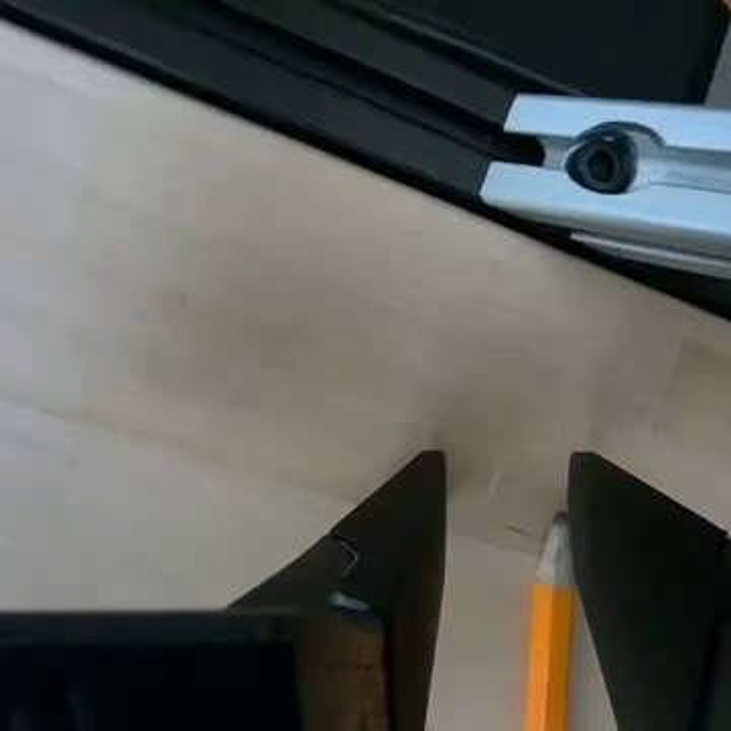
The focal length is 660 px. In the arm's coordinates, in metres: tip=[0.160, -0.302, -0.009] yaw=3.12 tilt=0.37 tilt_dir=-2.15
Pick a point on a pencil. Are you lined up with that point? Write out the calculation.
Pencil: at (551, 591)
Going straight down, the gripper lands at: (507, 477)
Error right in the picture ≈ 0.007 m
Error up in the picture ≈ -0.021 m
Picture right, in the arm's axes = (cos(yaw), sin(yaw)) = (cos(3.12), sin(3.12)) = (-1.000, 0.022)
Picture up, in the arm's axes = (-sin(yaw), cos(yaw)) = (-0.022, -1.000)
Move = error right * picture right + error up * picture up = 0.007 * (-1.000, 0.022) + (-0.021) * (-0.022, -1.000) = (-0.007, 0.021) m
Goal = tip + move = (0.160, -0.302) + (-0.007, 0.021) = (0.153, -0.281) m
Distance to move = sqrt((-0.007)^2 + 0.021^2) = 0.022 m
Lined up (within 0.02 m)? 0.022 >= 0.02, so no
